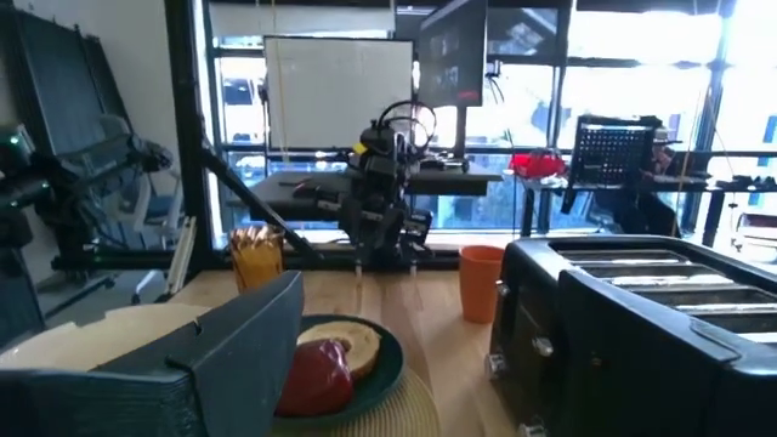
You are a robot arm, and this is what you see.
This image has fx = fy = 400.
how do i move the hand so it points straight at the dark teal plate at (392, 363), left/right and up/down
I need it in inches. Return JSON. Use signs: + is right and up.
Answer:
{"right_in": -1, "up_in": -10}
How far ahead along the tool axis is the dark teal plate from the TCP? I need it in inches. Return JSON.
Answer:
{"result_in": 11}
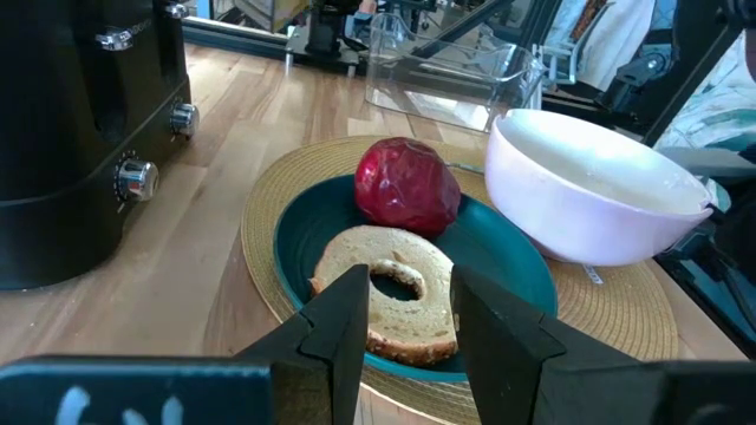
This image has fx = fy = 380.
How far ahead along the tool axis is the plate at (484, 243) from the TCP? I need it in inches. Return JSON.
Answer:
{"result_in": 8}
